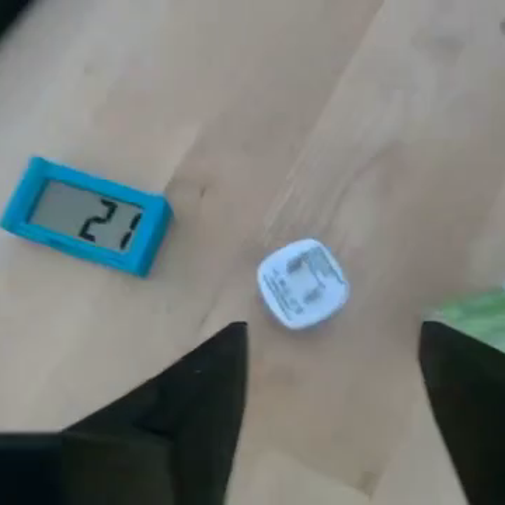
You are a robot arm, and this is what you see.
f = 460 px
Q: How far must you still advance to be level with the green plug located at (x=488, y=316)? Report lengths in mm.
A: 58
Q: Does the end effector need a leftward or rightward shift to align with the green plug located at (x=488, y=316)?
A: right
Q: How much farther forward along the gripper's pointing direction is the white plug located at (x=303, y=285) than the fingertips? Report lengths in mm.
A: 59
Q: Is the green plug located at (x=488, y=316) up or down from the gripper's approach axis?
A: down
